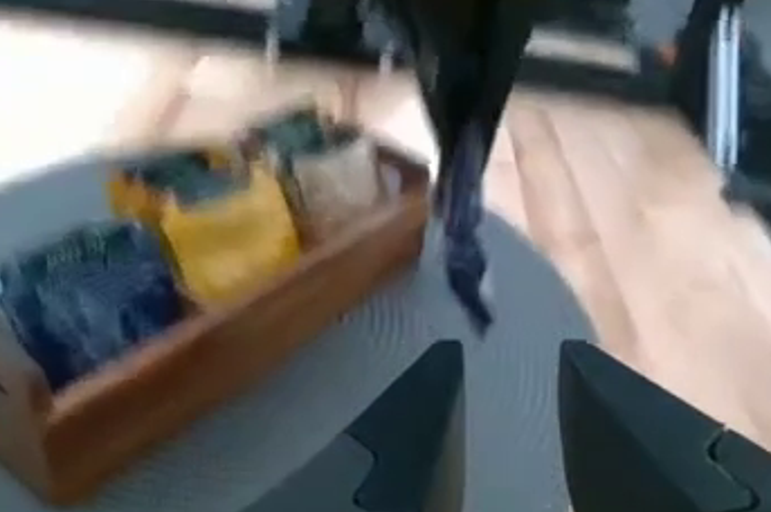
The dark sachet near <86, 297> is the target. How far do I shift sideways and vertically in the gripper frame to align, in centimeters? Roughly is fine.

15 cm left, then 6 cm down

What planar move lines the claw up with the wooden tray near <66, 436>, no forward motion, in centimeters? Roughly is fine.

14 cm left, then 9 cm down

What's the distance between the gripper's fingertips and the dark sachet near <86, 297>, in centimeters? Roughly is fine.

roughly 23 cm

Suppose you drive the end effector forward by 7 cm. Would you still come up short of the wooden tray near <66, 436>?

yes

